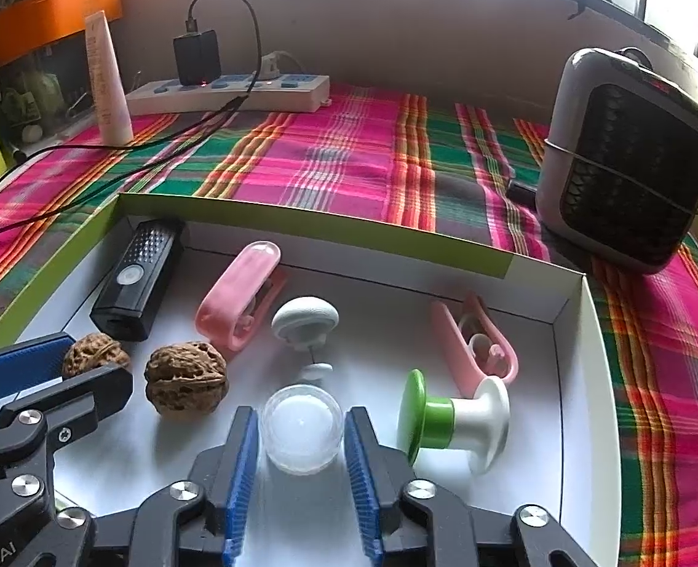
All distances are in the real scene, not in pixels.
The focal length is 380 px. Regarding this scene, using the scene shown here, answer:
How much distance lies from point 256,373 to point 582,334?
0.449 ft

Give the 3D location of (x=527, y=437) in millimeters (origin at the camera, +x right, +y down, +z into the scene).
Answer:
(72, 58, 128)

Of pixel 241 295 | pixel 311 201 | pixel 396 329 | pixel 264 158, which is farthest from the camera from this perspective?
pixel 264 158

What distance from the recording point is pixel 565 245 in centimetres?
22.3

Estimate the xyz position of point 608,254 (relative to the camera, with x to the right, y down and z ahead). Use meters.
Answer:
(0.173, -0.024, 0.208)

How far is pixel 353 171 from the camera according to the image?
263mm

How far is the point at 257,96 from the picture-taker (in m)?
0.351

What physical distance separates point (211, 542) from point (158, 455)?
6.9cm

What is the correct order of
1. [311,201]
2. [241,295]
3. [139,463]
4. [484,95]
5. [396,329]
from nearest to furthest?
1. [139,463]
2. [241,295]
3. [396,329]
4. [311,201]
5. [484,95]

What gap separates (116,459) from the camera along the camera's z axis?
0.109m

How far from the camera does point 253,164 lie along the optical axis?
0.266 metres

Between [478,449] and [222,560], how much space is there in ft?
0.270

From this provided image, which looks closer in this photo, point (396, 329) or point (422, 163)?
point (396, 329)

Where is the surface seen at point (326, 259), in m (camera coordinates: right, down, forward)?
(-0.010, -0.011, 0.176)

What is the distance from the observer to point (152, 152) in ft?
0.964

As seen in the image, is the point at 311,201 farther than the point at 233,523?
Yes

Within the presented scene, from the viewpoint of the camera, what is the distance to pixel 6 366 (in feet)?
0.300

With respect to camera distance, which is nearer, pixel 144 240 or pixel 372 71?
pixel 144 240

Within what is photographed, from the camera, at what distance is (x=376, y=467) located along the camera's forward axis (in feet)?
0.275

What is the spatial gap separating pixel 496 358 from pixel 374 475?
7.7 centimetres

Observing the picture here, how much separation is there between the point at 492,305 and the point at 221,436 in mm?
131

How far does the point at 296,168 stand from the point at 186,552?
250 millimetres

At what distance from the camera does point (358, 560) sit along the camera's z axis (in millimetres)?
95
